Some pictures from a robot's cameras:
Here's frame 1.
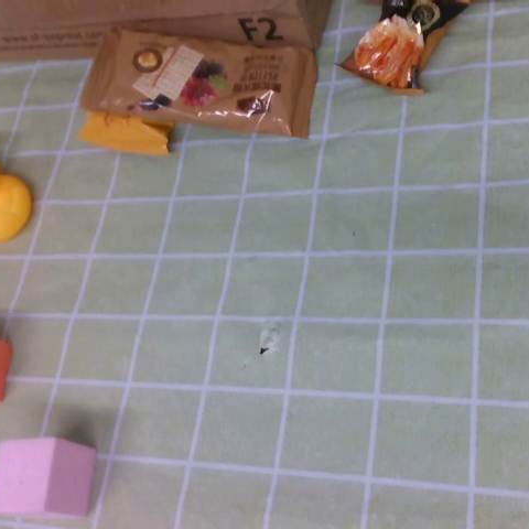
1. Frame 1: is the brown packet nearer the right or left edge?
Left.
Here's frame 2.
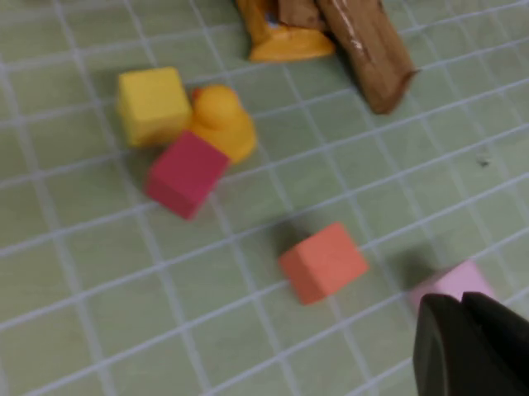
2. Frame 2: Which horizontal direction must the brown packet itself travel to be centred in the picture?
Left.
